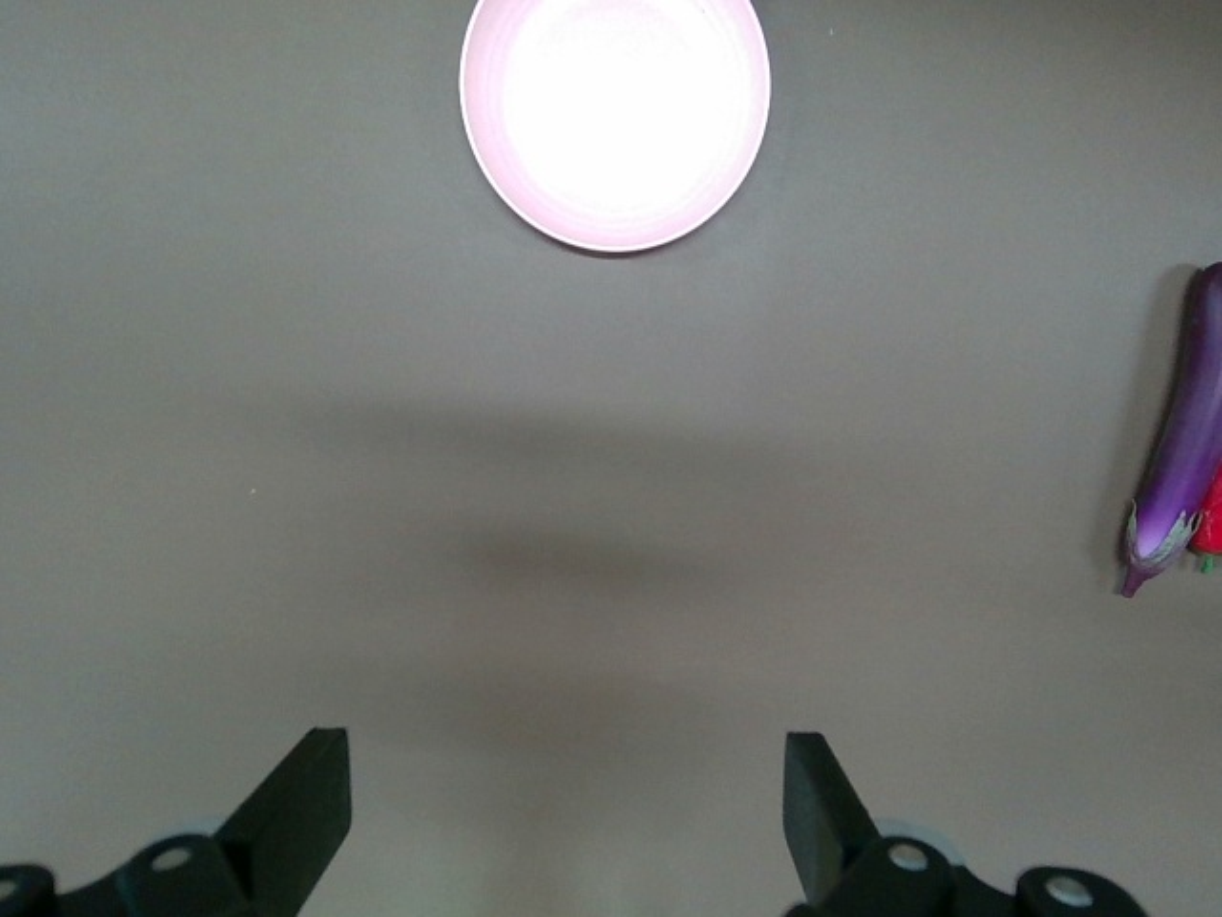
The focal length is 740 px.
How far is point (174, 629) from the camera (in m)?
0.569
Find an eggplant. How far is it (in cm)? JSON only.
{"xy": [1182, 455], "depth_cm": 53.5}
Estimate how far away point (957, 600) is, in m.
0.576
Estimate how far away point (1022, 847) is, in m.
0.626
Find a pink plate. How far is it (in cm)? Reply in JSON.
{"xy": [615, 115], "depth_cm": 48.8}
